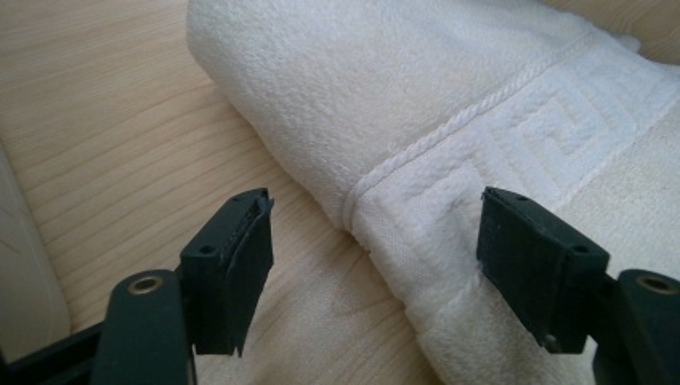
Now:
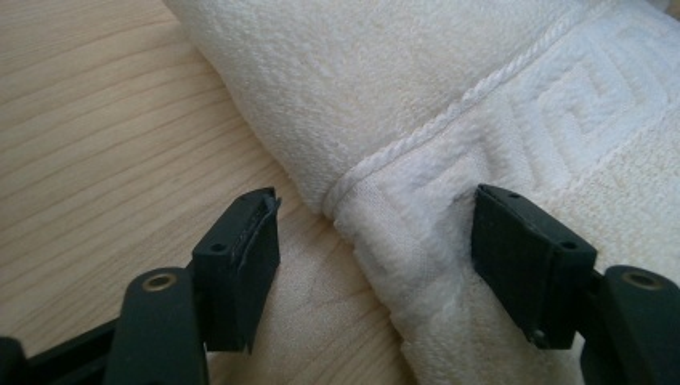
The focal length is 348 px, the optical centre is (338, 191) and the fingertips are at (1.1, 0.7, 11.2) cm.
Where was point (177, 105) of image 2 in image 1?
[218, 154]
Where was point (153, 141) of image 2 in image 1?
[200, 186]
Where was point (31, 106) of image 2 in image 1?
[108, 162]
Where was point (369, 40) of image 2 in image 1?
[363, 82]
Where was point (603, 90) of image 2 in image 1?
[578, 119]
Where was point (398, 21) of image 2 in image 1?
[388, 67]
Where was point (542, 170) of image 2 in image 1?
[532, 184]
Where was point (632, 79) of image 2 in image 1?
[603, 110]
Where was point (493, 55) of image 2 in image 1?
[468, 92]
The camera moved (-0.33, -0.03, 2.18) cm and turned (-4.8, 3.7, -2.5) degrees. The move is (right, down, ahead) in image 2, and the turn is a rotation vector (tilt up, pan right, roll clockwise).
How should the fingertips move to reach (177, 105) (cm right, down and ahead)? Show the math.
Match in image 1: (218, 154)
Lens distortion: small
With the camera's turn undone = (218, 154) rotated by (4.8, -3.7, 2.5) degrees = (193, 117)
Shift in x = 193 - 177 = 16 px
Pixels from centre = 193 - 338 = -145 px
Depth = (focal length * move right - pixels from centre * move ahead) / shift = (348 * (-0.33) - (-145) * 2.18) / 16 = (-114.84 - (-316.1)) / 16 = 201.26 / 16 = 12.6 cm
Right of the camera = (x - centre x) * depth / focal length = (177 - 338) * 12.6 / 348 = -5.8 cm
Down from the camera = (y - centre y) * depth / focal length = (105 - 191) * 12.6 / 348 = -3.1 cm
Offset = (right, down, depth) - fingertips = (-5.8, -3.1, 12.6) - (1.1, 0.7, 11.2) = (-6.9, -3.8, 1.4) cm
Between the fingers? no
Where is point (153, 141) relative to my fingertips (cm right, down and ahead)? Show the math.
Match in image 1: (200, 186)
Lens distortion: small, but the point shifts too little to triangulate reliably
Depth by eye ≈ 11.9 cm
Right of the camera = (x - centre x) * depth / focal length = (153 - 338) * 11.9 / 348 = -6.3 cm
Down from the camera = (y - centre y) * depth / focal length = (141 - 191) * 11.9 / 348 = -1.7 cm
Offset = (right, down, depth) - fingertips = (-6.3, -1.7, 11.9) - (1.1, 0.7, 11.2) = (-7.4, -2.4, 0.7) cm
Between the fingers? no
